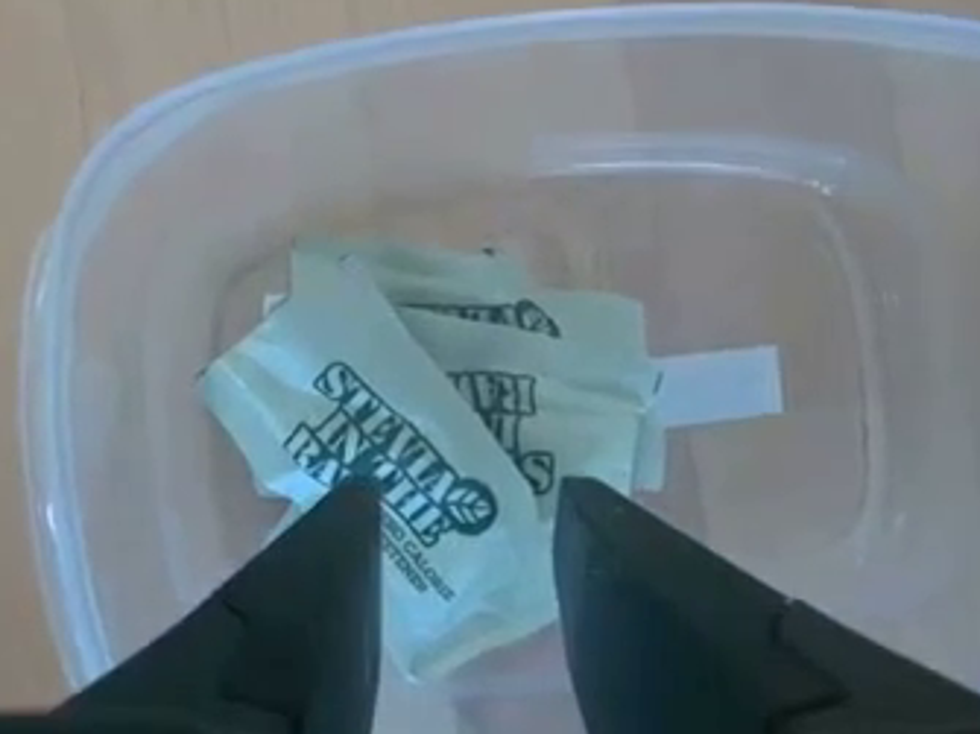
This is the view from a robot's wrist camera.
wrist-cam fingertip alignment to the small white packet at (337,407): left: 18 mm, up: 1 mm
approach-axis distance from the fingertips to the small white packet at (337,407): 37 mm
